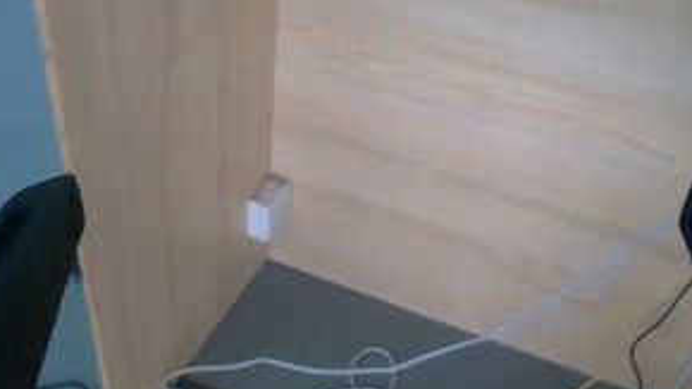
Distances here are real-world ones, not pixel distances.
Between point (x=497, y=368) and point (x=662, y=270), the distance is 30.9 centimeters.
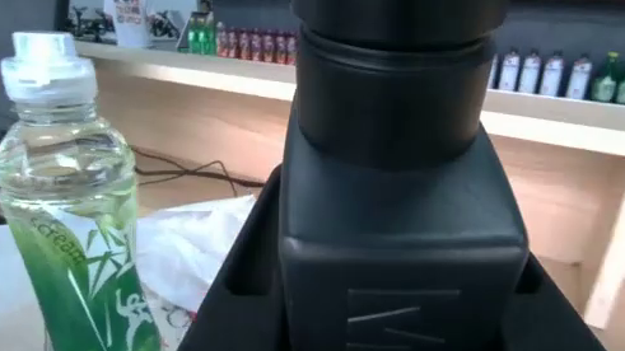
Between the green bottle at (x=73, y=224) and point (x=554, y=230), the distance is 39.1 centimeters.
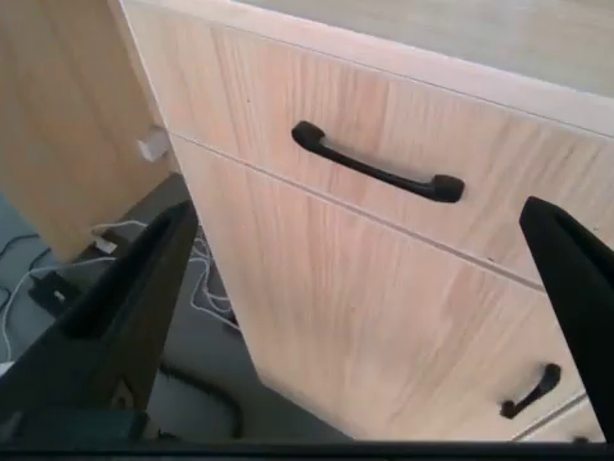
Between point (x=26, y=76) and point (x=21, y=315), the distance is 65.0 centimeters.
